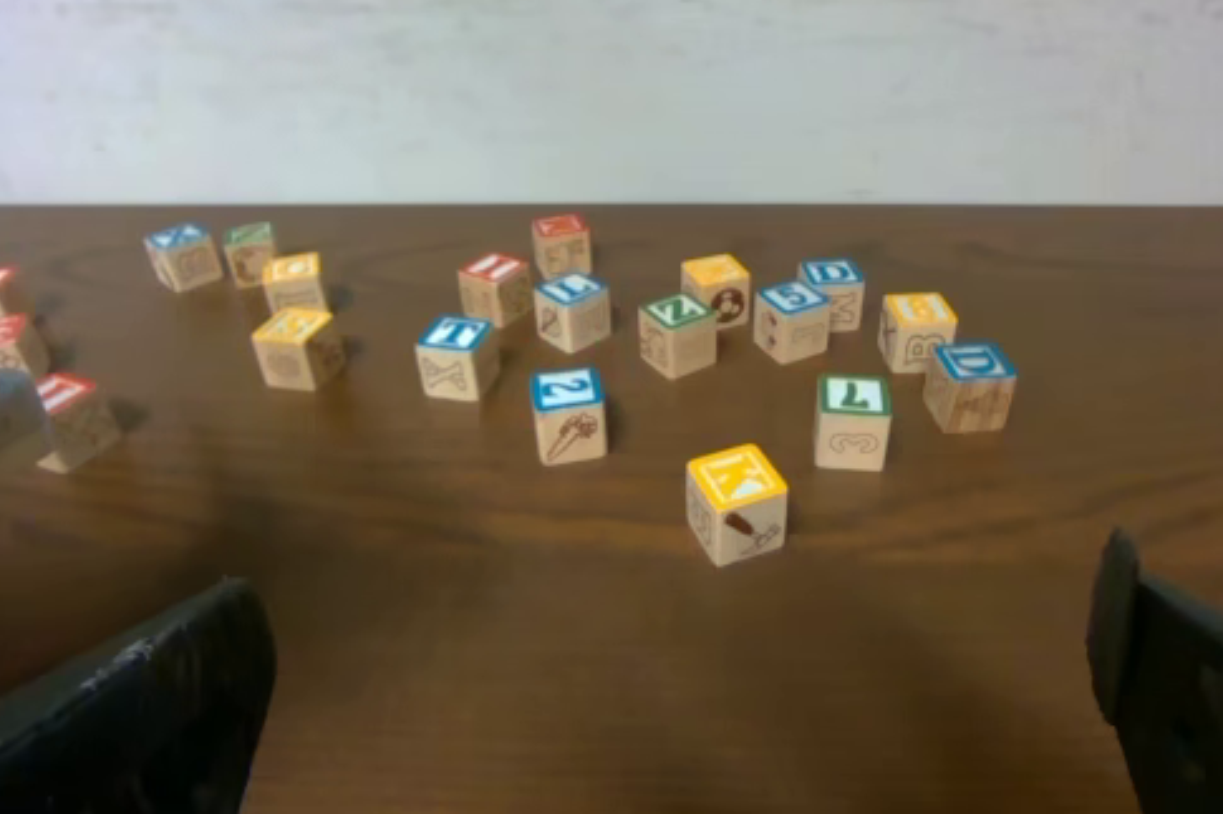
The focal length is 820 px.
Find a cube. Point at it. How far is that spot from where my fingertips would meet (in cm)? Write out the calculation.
Where the fingertips would meet: at (671, 659), depth ≈ 9.5 cm
Cube: at (969, 389), depth ≈ 36.9 cm
Ahead = object depth - fingertip depth = 36.9 - 9.5 = 27.4 cm
Right of the fingertips ≈ 13.4 cm
Down from the fingertips ≈ -2.1 cm
Distance = √(ahead² + right² + down²) = √(27.4² + 13.4² + (-2.1)²) = 30.6 cm
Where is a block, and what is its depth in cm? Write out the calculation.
Position in the image: (735, 480)
Opposite edges: (723, 453), (752, 554)
Size in pixels = √((752 - 723)² + (554 - 453)²) = 105 px
Physical size ≈ 4.0 cm
Depth = focal length × physical size / size in pixels = 820 × 4.0 / 105 = 31.2 cm
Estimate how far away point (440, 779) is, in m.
0.246
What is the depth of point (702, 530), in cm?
31.9
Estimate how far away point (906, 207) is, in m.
0.605
